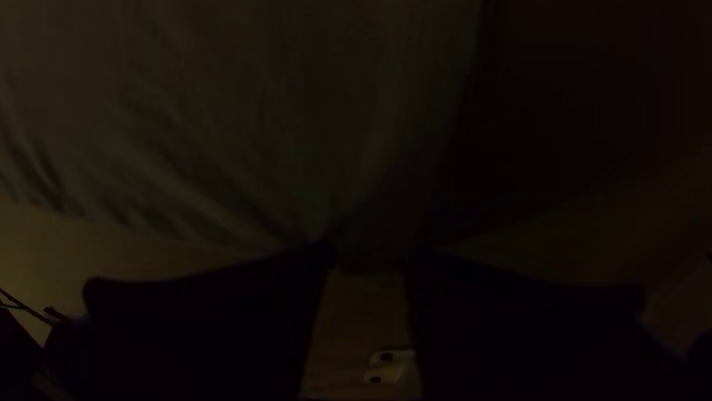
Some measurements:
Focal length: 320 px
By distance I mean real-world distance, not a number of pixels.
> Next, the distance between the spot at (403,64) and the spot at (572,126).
Estimated: 6.1 cm.
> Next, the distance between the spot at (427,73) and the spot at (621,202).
Estimated: 11.0 cm.
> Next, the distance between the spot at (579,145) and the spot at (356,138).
Estimated: 7.6 cm.
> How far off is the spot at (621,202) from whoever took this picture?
Approximately 10.7 cm.
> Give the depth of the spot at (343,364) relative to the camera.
Looks like 17.6 cm.
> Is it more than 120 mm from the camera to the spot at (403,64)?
No
